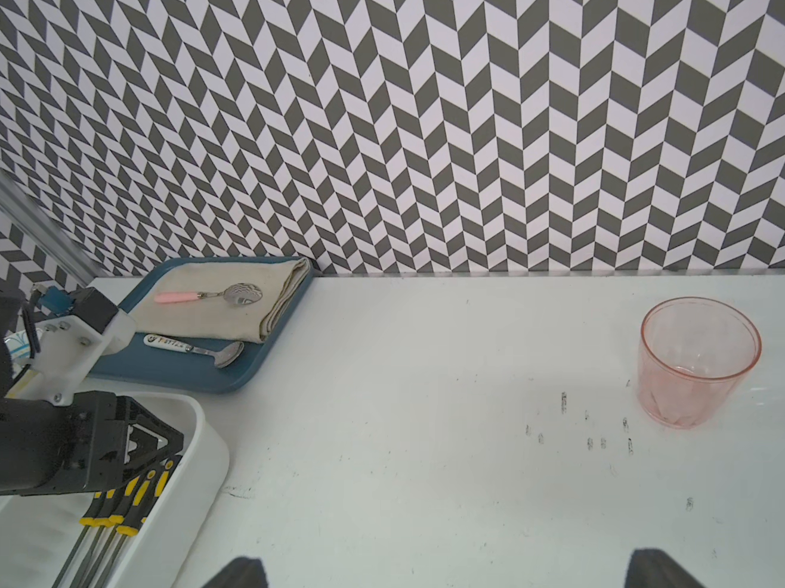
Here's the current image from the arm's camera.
> Which side would I find the pink cup at (698, 360) on relative to my fingers, left or right? Answer in JSON.
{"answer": "right"}
> Compute the distance along the gripper's forward axis from the finger tips to the pink cup at (698, 360). Report lengths in m. Answer in JSON.
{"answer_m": 0.222}
